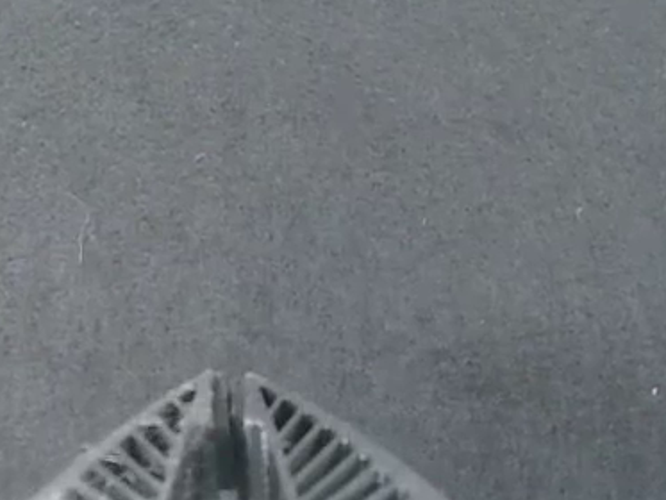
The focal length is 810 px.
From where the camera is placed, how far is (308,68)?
0.225 m

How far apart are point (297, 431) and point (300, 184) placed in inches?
4.00

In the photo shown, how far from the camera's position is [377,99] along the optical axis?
0.220 m

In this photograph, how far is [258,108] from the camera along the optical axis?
0.719 feet

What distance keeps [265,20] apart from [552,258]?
0.103 metres

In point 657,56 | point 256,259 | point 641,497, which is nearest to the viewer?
point 641,497

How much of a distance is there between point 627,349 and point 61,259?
0.452ft

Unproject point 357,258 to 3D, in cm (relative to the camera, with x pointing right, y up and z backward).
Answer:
(0.6, -0.2, -20.0)

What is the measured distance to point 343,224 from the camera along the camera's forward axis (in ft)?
0.670

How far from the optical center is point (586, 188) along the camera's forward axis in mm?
209

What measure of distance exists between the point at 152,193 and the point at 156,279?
2.4 centimetres

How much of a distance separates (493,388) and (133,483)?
0.344ft

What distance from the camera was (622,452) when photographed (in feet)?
0.593

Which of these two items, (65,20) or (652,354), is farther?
(65,20)

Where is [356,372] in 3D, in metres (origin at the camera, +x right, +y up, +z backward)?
(0.005, -0.029, -0.188)

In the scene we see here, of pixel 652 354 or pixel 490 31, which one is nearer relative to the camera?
pixel 652 354

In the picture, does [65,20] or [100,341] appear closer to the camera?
[100,341]

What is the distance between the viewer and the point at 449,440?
0.181 metres

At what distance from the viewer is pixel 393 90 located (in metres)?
0.221

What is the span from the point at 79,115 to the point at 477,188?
4.24 inches

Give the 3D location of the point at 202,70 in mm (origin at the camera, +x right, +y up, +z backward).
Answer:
(-36, 49, -225)

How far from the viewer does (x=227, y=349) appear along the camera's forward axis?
0.190m

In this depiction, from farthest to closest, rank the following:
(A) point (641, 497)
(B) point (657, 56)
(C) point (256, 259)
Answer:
1. (B) point (657, 56)
2. (C) point (256, 259)
3. (A) point (641, 497)
